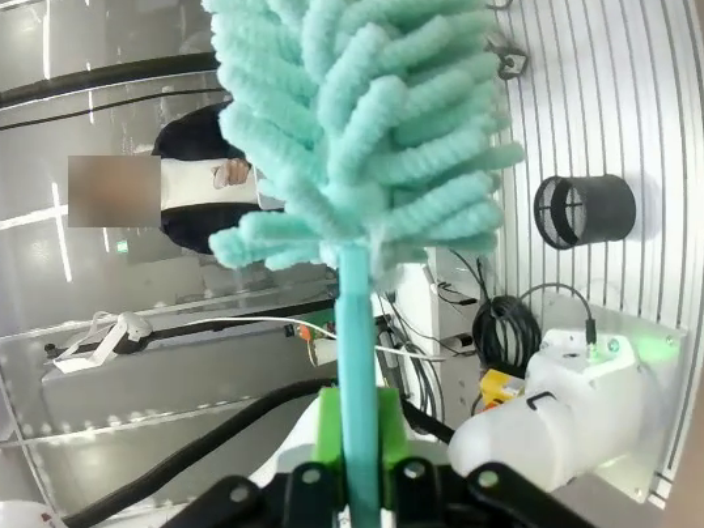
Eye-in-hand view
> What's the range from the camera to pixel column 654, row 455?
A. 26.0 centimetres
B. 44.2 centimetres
B
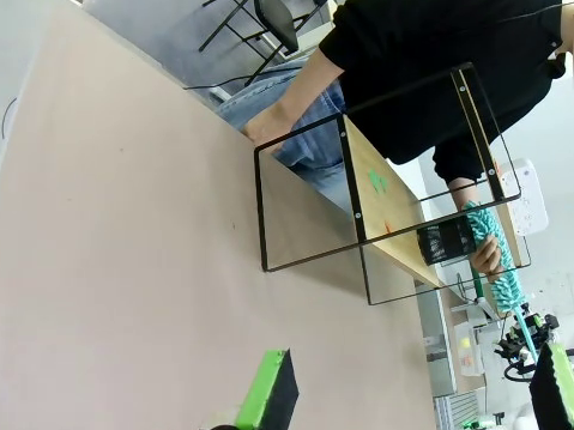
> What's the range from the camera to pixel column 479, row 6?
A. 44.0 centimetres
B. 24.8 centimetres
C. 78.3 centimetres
C
